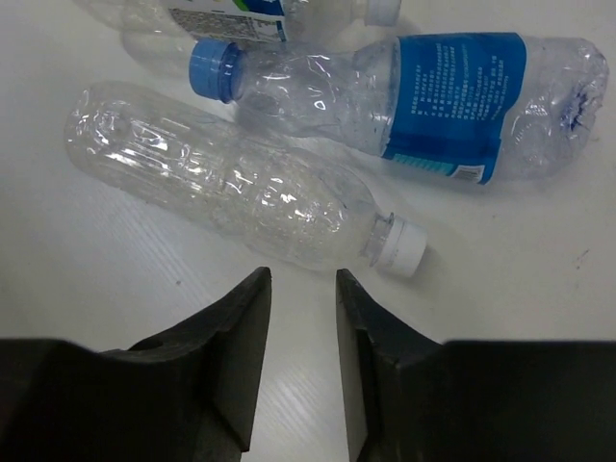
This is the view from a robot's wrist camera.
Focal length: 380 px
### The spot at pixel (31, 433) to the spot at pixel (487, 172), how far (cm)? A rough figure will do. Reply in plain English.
Roughly 22 centimeters.

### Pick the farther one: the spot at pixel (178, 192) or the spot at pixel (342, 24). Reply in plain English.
I'd go with the spot at pixel (342, 24).

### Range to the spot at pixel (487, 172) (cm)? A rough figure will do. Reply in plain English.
Looks like 21 centimeters.

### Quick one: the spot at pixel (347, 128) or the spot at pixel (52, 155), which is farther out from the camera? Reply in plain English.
The spot at pixel (52, 155) lies farther out.

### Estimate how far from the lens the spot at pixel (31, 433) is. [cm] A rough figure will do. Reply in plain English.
The spot at pixel (31, 433) sits about 3 centimeters away.

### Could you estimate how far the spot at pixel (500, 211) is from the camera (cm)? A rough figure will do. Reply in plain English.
Roughly 23 centimeters.

